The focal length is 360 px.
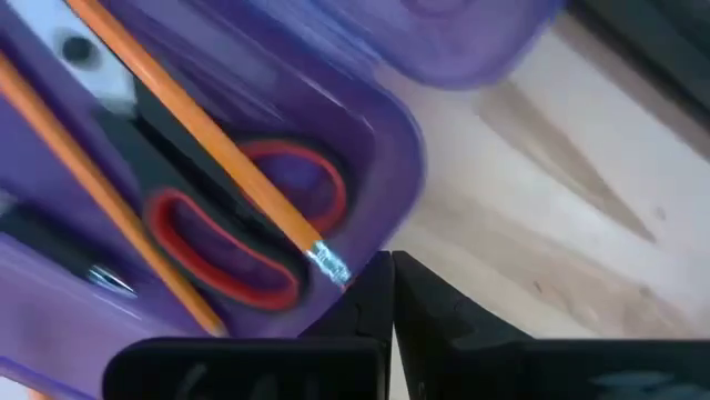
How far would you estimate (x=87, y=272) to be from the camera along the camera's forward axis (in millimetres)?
140

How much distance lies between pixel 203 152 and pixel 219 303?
63 mm

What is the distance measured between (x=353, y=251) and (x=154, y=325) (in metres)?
0.090

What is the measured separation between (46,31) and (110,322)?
0.111m

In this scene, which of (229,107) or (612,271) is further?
(612,271)

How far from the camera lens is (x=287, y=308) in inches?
5.48

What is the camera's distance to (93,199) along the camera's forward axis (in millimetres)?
137

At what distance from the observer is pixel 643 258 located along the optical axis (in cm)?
15.5

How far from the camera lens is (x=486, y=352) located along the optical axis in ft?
0.151

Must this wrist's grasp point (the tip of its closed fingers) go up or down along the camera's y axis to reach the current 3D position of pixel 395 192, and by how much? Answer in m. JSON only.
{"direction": "up", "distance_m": 0.023}

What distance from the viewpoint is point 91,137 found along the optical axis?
130 millimetres

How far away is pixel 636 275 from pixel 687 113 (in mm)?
69

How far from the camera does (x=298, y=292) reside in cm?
13.7

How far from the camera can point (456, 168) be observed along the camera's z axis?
0.143 meters

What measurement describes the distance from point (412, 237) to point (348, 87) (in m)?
0.064

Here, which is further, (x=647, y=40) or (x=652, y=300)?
(x=652, y=300)

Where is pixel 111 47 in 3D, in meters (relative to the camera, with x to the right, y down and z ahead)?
(-0.075, -0.047, 0.109)

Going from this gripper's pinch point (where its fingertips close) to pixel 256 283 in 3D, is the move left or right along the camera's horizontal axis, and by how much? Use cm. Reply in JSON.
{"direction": "left", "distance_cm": 5.0}

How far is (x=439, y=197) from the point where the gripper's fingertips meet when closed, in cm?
4.8

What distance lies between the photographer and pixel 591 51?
0.441 ft

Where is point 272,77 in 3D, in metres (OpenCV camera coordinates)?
(-0.030, -0.045, 0.130)

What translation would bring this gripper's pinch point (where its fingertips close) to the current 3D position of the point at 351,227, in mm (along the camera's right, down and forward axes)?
(-13, -9, 33)

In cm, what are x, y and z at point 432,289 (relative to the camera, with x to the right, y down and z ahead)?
(1.6, 1.9, 7.8)

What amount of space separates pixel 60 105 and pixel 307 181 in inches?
3.58

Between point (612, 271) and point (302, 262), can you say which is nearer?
point (302, 262)
